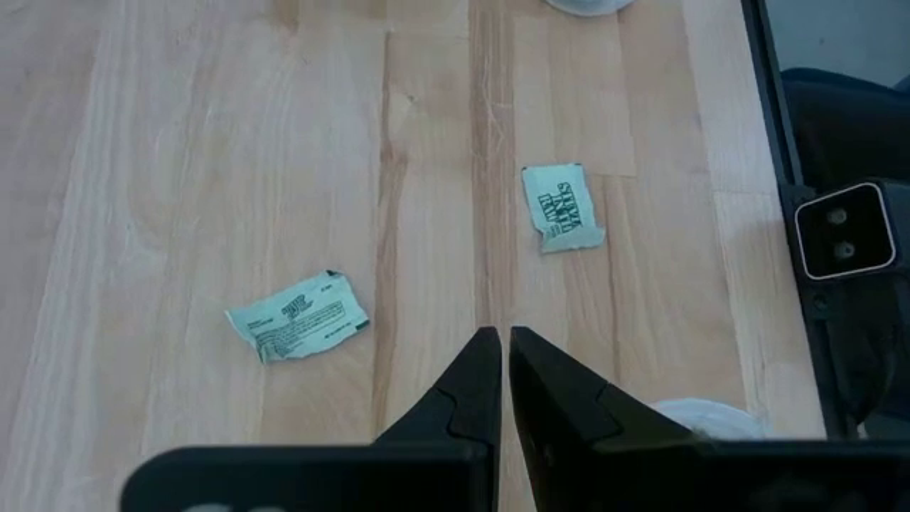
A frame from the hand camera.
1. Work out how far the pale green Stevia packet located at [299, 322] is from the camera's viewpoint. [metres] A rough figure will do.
0.20 metres
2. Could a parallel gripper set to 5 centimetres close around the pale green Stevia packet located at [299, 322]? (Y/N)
Y
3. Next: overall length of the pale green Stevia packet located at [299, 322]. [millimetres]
49 millimetres
